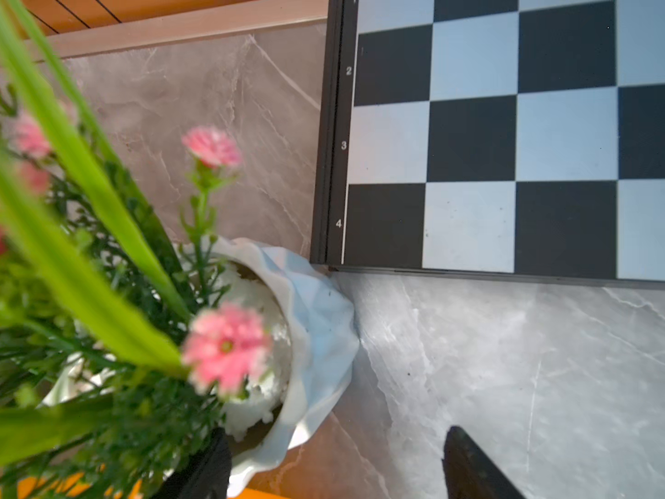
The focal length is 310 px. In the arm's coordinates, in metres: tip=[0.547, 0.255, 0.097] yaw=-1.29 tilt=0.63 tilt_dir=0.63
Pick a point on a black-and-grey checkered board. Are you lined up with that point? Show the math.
Black-and-grey checkered board: at (567, 136)
Going straight down, the gripper lands at: (372, 385)
Error right in the image ~ 0.086 m
Error up in the image ~ 0.105 m
Image right, in the arm's axes = (cos(yaw), sin(yaw)) = (cos(-1.29), sin(-1.29)) = (0.277, -0.961)
Image up, in the arm's axes = (-sin(yaw), cos(yaw)) = (0.961, 0.277)
Move = error right * image right + error up * image up = 0.086 * (0.277, -0.961) + 0.105 * (0.961, 0.277) = (0.125, -0.054) m
Goal = tip + move = (0.547, 0.255) + (0.125, -0.054) = (0.672, 0.201) m
Distance to move = sqrt(0.125**2 + (-0.054)**2) = 0.136 m
Lined up (within 0.02 m)? 0.136 >= 0.02, so no
